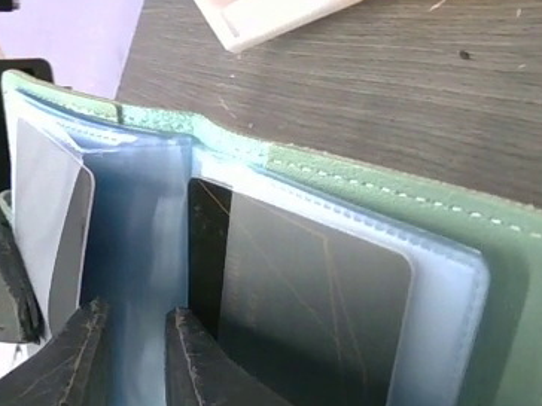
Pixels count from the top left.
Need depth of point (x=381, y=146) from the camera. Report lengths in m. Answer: 0.336 meters
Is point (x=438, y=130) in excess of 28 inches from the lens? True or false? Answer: false
